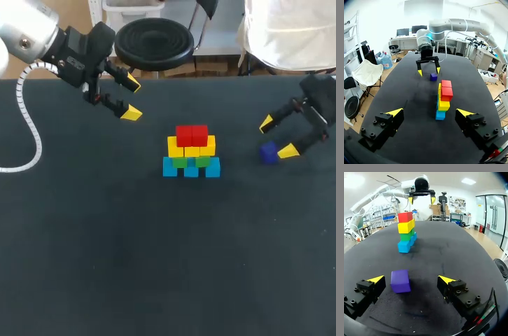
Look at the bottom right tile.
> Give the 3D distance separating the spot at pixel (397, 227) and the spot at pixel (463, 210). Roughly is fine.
The vector from the spot at pixel (397, 227) to the spot at pixel (463, 210) has a length of 16 feet.
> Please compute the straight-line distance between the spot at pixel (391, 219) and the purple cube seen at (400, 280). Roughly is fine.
The segment joining the spot at pixel (391, 219) and the purple cube seen at (400, 280) has a length of 16 feet.
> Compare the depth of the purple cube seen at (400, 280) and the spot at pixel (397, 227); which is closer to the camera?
Between the purple cube seen at (400, 280) and the spot at pixel (397, 227), the one more in the foreground is the purple cube seen at (400, 280).
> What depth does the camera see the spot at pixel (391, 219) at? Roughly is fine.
The distance between the lens and the spot at pixel (391, 219) is 13 feet.
